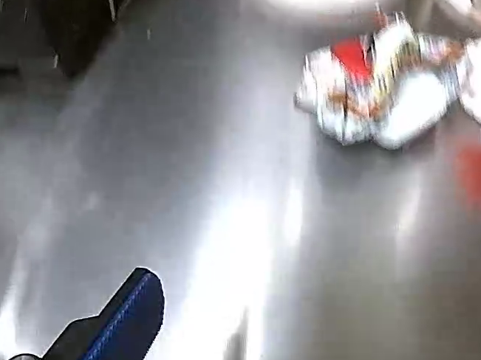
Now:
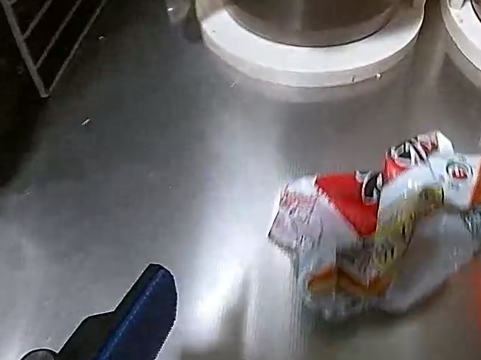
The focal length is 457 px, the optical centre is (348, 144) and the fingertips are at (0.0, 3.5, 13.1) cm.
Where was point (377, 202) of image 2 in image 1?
[373, 54]
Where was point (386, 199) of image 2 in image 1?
[379, 48]
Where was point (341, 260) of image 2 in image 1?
[348, 90]
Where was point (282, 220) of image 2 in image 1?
[305, 80]
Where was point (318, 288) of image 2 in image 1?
[332, 106]
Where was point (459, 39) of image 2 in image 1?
out of view
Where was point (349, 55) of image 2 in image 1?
out of view
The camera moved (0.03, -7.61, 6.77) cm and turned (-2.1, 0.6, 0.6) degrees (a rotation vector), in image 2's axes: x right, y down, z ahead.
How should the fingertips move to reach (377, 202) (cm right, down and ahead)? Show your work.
In image 1: (373, 54)
Lens distortion: small
Without the rotation = (373, 54) rotated by (2.1, -0.6, -0.6) degrees = (367, 36)
Parallax in y = 36 − 202 = -166 px
Pixels from centre = 36 − 144 = -108 px
Depth = (focal length × move down − pixels from centre × move ahead) ÷ parallax = (457 × (-7.61) − (-108) × 6.77) ÷ (-166) = (-3477.77 − (-731.16)) ÷ (-166) = -2746.61 ÷ (-166) = 16.5 cm
Right of the camera = (x − centre x) × depth ÷ focal length = (377 − 348) × 16.5 ÷ 457 = 1.0 cm
Down from the camera = (y − centre y) × depth ÷ focal length = (202 − 144) × 16.5 ÷ 457 = 2.1 cm
Offset = (right, down, depth) − fingertips = (1.0, 2.1, 16.5) − (0.0, 3.5, 13.1) = (1.0, -1.4, 3.4) cm
Between the fingers? no
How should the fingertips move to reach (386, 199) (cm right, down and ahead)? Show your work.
In image 1: (379, 48)
Lens distortion: small
Without the rotation = (379, 48) rotated by (2.1, -0.6, -0.6) degrees = (373, 30)
Parallax in y = 30 − 199 = -169 px
Pixels from centre = 30 − 144 = -114 px
Depth = (focal length × move down − pixels from centre × move ahead) ÷ parallax = (457 × (-7.61) − (-114) × 6.77) ÷ (-169) = (-3477.77 − (-771.78)) ÷ (-169) = -2705.99 ÷ (-169) = 16.0 cm
Right of the camera = (x − centre x) × depth ÷ focal length = (386 − 348) × 16.0 ÷ 457 = 1.3 cm
Down from the camera = (y − centre y) × depth ÷ focal length = (199 − 144) × 16.0 ÷ 457 = 1.9 cm
Offset = (right, down, depth) − fingertips = (1.3, 1.9, 16.0) − (0.0, 3.5, 13.1) = (1.3, -1.6, 2.9) cm
Between the fingers? no
